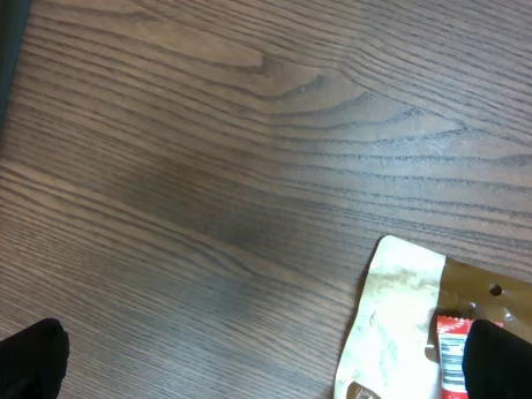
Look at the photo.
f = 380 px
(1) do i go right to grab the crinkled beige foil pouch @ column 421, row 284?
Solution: Yes.
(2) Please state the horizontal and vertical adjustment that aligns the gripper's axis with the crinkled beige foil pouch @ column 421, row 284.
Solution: Right 10.7 cm, down 8.1 cm.
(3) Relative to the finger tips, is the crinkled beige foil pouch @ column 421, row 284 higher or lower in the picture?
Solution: Higher.
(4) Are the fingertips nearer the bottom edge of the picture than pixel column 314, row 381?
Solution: No.
